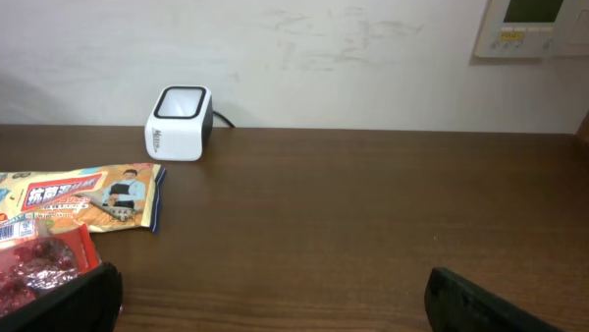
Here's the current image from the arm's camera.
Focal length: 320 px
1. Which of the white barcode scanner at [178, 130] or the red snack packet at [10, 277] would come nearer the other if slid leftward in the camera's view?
The white barcode scanner.
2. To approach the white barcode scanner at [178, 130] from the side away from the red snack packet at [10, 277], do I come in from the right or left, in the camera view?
Right.
